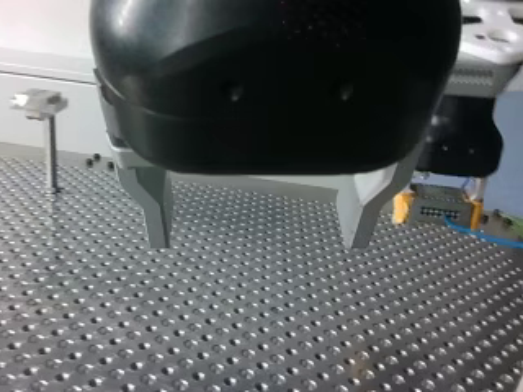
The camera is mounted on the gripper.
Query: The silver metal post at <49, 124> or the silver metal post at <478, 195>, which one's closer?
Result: silver metal post at <478, 195>
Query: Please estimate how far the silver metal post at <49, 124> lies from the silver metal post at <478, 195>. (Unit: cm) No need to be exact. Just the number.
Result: 42
